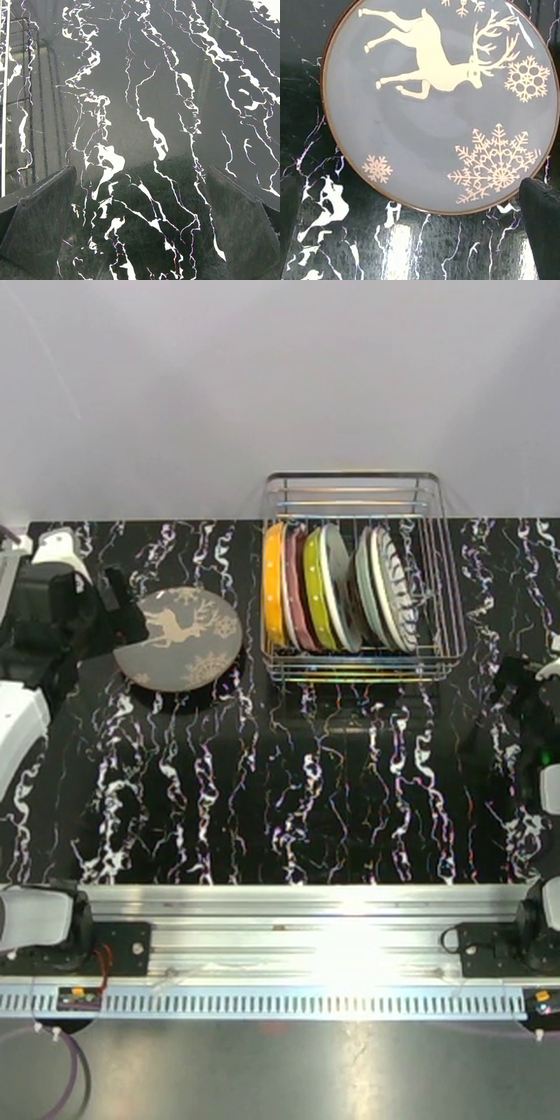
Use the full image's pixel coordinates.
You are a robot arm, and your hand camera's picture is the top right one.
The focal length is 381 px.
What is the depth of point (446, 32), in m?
0.35
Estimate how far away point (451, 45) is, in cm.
34.7
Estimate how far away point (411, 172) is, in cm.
31.7
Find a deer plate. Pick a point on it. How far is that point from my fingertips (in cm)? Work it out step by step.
Where the fingertips would meet: pixel (411, 190), depth: about 14.9 cm
Deer plate: pixel (440, 93), depth: about 34.0 cm
Forward = object depth - fingertip depth = 34.0 - 14.9 = 19.1 cm
Right of the fingertips: about 2.4 cm
Down from the fingertips: about -6.1 cm
Distance = sqrt(forward^2 + right^2 + down^2) = sqrt(19.1^2 + 2.4^2 + (-6.1)^2) = 20.2 cm
